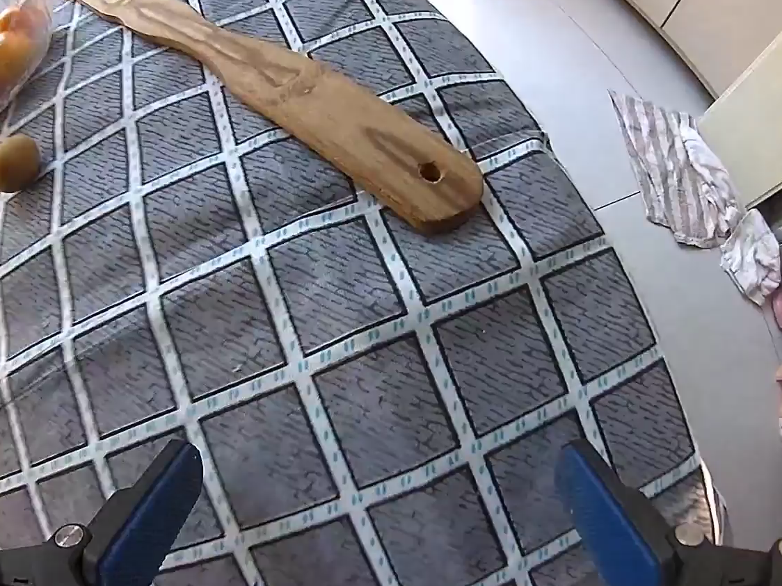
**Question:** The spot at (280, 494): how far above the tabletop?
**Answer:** Roughly 0.000 m.

